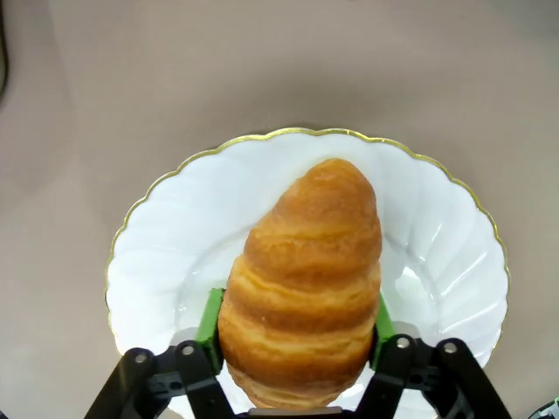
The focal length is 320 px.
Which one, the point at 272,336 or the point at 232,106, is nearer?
the point at 272,336

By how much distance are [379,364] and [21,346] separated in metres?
0.32

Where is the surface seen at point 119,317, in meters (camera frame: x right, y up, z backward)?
(-0.091, -0.057, -0.155)

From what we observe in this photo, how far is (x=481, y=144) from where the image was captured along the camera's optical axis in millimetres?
120

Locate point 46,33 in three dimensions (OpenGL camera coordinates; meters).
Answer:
(-0.129, 0.101, -0.118)

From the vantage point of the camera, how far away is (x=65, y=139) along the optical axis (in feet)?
0.45

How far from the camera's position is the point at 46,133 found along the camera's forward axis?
13.8 centimetres

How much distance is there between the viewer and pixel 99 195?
5.76 inches

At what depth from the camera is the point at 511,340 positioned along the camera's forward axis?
0.15m

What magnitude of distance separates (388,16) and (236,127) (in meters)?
0.08

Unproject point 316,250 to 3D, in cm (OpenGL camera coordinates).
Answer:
(1.2, -1.1, -10.2)

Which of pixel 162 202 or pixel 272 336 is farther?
pixel 162 202

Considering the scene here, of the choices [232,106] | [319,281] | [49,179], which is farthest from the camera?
[49,179]

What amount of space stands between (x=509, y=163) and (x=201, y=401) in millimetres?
159

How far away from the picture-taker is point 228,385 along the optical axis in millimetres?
160

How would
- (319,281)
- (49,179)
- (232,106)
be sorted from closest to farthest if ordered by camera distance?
1. (319,281)
2. (232,106)
3. (49,179)

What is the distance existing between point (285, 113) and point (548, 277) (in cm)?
17.7

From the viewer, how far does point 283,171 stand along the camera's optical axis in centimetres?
12.1

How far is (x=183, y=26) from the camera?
11.6 cm

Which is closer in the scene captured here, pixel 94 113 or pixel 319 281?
pixel 319 281

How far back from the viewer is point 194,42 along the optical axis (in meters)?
0.12

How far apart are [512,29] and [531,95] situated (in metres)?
0.03

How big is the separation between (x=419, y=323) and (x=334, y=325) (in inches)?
2.72
